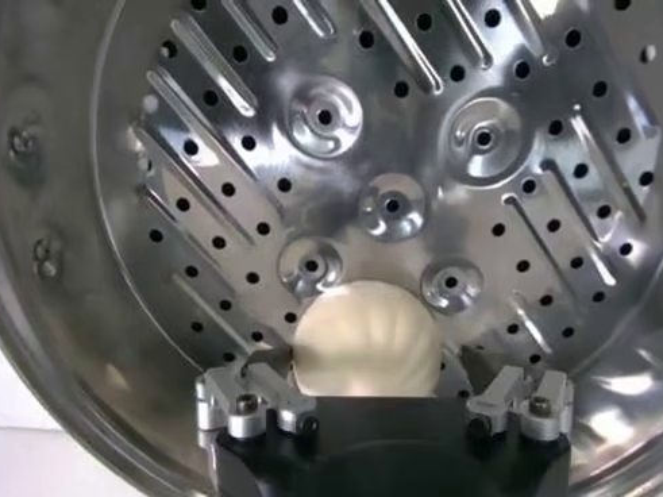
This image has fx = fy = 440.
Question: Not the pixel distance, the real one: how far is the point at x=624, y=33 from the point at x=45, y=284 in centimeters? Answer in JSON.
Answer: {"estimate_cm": 25.8}

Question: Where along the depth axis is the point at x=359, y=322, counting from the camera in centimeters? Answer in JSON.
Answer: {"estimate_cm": 23.3}

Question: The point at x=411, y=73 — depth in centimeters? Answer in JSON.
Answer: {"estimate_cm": 19.0}

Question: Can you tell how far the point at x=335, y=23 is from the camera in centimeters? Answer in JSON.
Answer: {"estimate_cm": 18.4}

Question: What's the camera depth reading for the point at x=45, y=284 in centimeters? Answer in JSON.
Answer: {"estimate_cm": 18.2}

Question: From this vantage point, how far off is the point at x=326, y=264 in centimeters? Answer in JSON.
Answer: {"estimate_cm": 22.8}

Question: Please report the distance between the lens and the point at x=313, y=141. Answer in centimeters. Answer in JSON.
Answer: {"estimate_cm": 20.4}

